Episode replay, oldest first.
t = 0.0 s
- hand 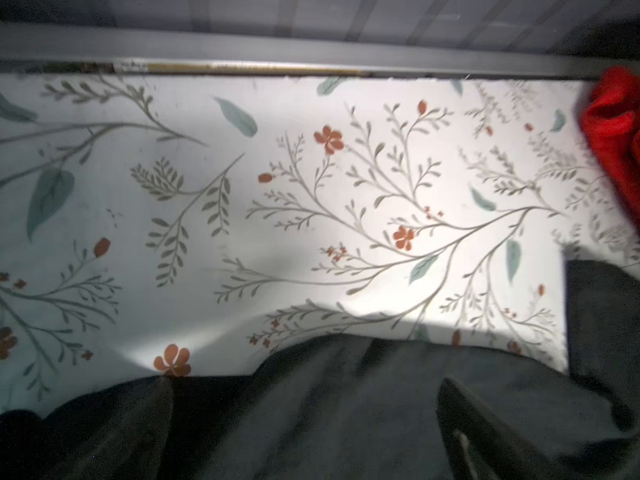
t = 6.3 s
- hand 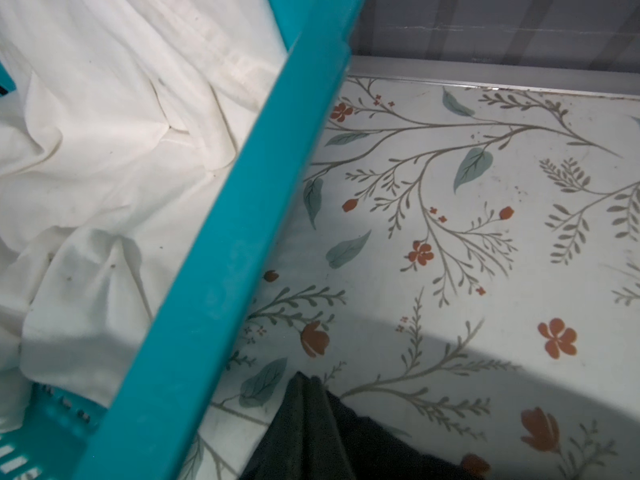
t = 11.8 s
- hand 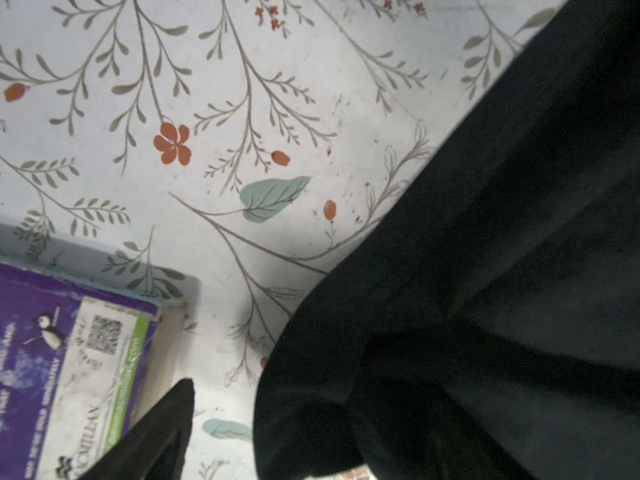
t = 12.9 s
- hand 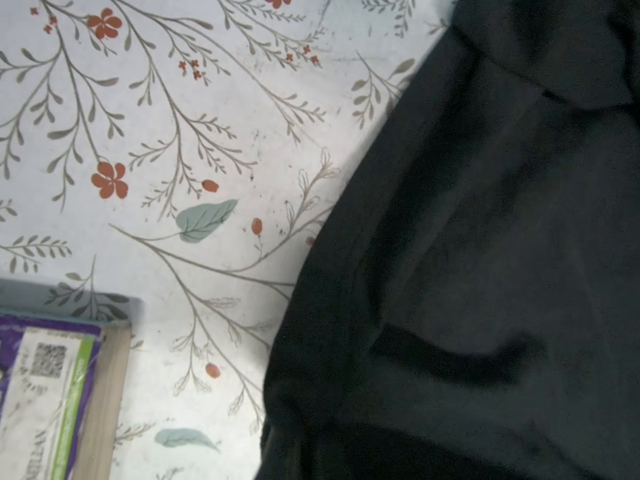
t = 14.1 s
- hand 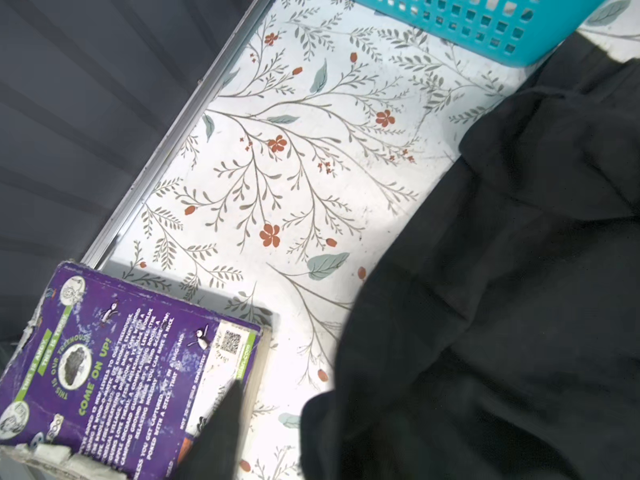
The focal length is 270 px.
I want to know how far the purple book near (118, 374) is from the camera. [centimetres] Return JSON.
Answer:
{"answer_cm": 18.3}
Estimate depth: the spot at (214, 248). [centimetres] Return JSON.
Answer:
{"answer_cm": 21.9}
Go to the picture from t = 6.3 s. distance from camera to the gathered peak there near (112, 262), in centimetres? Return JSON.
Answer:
{"answer_cm": 14.4}
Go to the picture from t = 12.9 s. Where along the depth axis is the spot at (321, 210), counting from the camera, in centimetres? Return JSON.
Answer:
{"answer_cm": 14.3}
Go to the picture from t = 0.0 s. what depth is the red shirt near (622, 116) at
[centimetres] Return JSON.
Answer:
{"answer_cm": 23.0}
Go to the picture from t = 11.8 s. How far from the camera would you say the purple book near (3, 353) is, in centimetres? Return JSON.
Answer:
{"answer_cm": 9.6}
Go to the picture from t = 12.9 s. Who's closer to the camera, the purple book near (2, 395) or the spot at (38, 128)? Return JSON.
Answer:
{"answer": "purple book near (2, 395)"}
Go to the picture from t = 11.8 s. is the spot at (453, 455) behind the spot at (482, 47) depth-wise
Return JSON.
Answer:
{"answer": false}
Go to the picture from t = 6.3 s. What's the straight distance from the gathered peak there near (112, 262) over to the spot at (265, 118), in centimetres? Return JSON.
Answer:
{"answer_cm": 12.8}
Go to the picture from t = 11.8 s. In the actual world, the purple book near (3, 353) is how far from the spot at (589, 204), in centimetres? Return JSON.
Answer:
{"answer_cm": 23.2}
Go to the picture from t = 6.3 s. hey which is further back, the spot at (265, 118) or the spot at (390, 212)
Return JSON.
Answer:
{"answer": "spot at (390, 212)"}
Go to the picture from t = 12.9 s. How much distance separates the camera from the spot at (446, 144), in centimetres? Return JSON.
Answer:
{"answer_cm": 14.6}
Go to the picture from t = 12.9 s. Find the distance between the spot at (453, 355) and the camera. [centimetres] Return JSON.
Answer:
{"answer_cm": 14.0}
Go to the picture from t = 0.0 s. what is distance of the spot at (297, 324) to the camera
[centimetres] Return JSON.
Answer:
{"answer_cm": 14.7}
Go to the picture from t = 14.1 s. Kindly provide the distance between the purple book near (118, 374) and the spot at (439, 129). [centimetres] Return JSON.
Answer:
{"answer_cm": 28.9}
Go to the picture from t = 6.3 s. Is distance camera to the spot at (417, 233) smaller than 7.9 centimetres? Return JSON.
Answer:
{"answer": false}
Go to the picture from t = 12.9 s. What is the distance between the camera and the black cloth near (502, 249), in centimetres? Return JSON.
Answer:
{"answer_cm": 14.2}
